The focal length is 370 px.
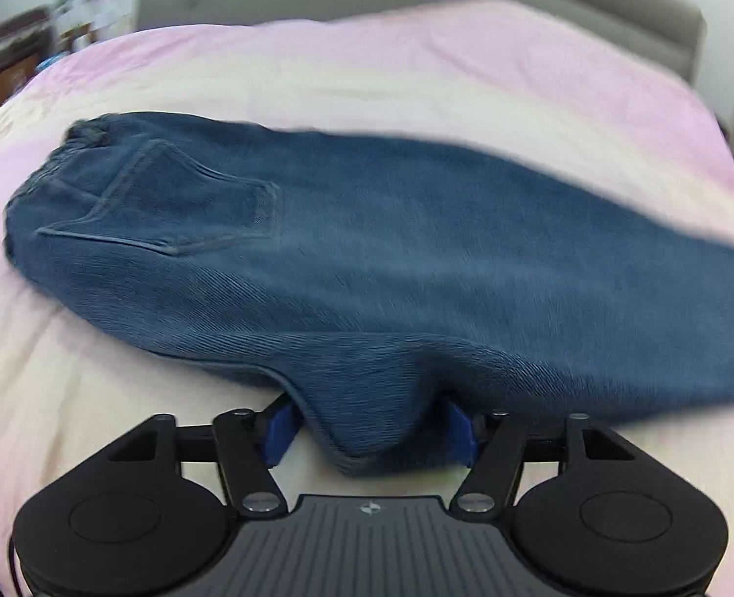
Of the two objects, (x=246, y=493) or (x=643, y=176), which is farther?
(x=643, y=176)

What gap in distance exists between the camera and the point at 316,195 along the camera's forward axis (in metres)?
0.232

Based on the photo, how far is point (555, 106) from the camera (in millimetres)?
453

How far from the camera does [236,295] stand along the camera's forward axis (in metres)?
0.150

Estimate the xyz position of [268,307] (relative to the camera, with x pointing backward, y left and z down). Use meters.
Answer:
(-0.151, 0.042, 0.004)

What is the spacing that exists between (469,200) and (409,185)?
44 millimetres

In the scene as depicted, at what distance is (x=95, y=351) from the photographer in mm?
157

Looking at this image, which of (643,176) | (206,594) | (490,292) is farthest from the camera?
(643,176)

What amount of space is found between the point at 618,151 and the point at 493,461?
529 millimetres

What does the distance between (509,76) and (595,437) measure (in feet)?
2.024

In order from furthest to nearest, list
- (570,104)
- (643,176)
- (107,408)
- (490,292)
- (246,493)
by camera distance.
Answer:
1. (570,104)
2. (643,176)
3. (490,292)
4. (107,408)
5. (246,493)

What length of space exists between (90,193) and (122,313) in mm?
117

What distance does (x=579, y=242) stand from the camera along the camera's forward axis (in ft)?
0.770

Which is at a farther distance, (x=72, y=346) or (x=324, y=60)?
(x=324, y=60)

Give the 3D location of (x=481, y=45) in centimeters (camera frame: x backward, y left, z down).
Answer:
(-54.6, -21.6, -48.2)

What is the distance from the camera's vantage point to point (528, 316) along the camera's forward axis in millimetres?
182

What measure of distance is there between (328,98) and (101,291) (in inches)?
13.16

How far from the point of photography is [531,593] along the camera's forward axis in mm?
36

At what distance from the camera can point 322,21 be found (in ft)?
2.433

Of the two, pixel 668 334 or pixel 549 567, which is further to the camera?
pixel 668 334

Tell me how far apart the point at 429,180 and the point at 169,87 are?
16.34 inches

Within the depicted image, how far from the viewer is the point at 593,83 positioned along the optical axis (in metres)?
0.506

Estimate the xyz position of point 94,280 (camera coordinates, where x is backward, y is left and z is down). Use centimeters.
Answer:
(-15.0, 14.1, -1.0)
